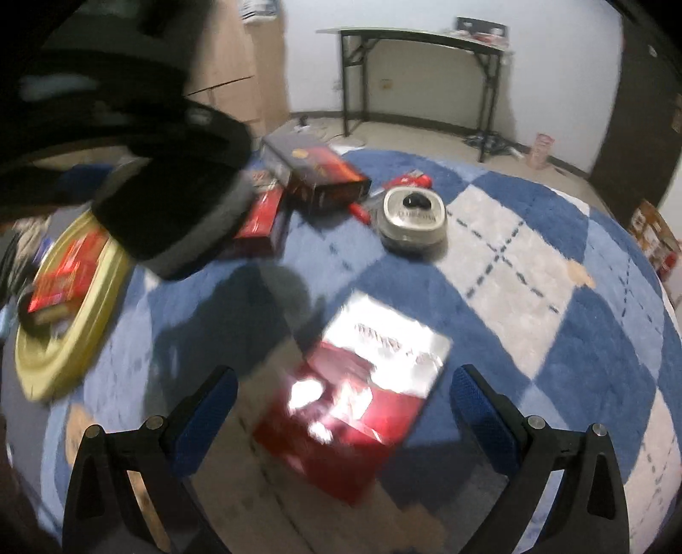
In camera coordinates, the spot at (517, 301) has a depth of 18 cm.
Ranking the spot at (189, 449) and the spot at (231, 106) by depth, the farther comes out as the spot at (231, 106).
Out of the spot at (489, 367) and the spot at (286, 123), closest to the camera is the spot at (489, 367).
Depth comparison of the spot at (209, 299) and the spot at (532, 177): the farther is the spot at (532, 177).
